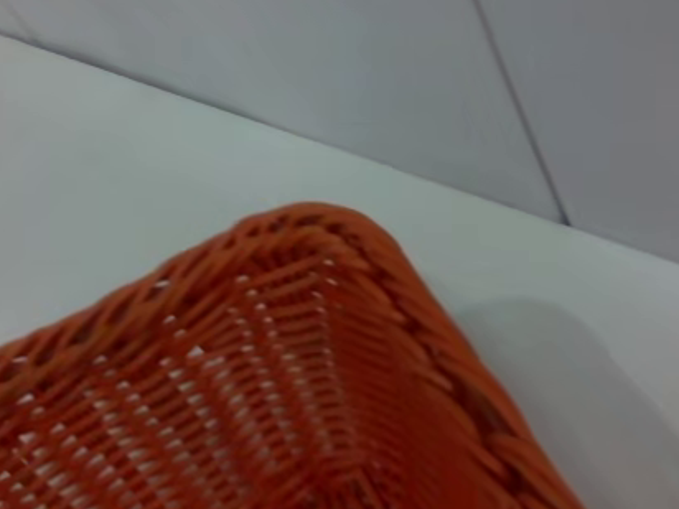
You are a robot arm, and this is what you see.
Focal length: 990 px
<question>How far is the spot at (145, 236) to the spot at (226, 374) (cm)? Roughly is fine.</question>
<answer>About 17 cm.</answer>
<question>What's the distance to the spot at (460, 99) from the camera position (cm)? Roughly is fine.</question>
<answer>About 33 cm.</answer>
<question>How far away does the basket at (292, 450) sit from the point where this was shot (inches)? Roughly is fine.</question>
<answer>About 12 in.</answer>
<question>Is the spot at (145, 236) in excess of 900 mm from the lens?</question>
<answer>No.</answer>
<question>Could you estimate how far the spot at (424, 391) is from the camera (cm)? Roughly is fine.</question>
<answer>About 24 cm.</answer>
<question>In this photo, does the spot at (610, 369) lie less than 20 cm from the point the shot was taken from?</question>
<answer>No.</answer>
